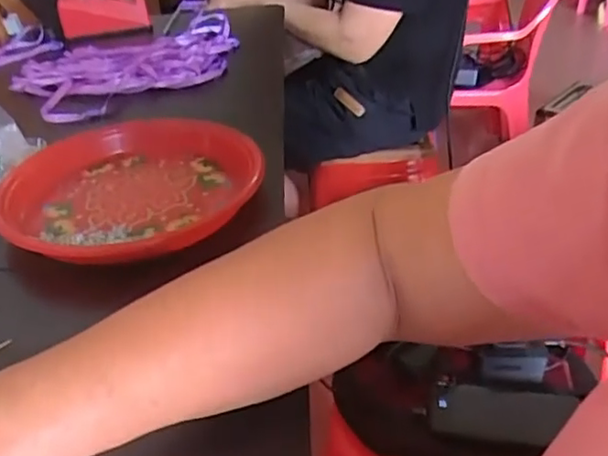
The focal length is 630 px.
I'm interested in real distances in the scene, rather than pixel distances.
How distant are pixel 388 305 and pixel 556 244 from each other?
0.356ft

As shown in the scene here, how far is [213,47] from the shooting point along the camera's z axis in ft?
2.984

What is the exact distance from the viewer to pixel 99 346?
284mm

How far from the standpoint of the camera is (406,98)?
117.6 centimetres

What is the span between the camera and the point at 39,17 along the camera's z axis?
3.443 ft

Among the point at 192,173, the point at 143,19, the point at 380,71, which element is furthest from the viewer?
the point at 380,71

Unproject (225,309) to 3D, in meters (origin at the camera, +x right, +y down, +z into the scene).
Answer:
(-0.038, 0.040, 0.306)

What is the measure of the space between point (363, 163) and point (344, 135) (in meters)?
0.102

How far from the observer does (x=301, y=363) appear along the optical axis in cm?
33.3

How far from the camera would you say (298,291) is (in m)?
0.315

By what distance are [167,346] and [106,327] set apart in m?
0.033

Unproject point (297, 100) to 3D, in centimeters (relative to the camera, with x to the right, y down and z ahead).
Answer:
(-1.4, -24.5, 119.9)

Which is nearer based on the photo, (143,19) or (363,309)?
(363,309)

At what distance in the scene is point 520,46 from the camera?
6.113 ft

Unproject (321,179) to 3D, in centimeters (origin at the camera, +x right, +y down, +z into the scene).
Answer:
(3.6, -9.8, 127.8)

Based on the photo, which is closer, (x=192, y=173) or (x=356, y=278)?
(x=356, y=278)

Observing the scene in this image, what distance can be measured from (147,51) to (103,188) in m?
0.370

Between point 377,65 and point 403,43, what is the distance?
0.192ft

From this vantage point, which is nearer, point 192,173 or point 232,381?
point 232,381

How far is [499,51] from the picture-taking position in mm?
2058

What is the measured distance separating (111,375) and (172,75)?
60.5cm

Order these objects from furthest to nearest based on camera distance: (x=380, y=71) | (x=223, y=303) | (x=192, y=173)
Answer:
(x=380, y=71), (x=192, y=173), (x=223, y=303)

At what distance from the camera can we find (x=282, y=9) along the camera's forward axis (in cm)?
115.5
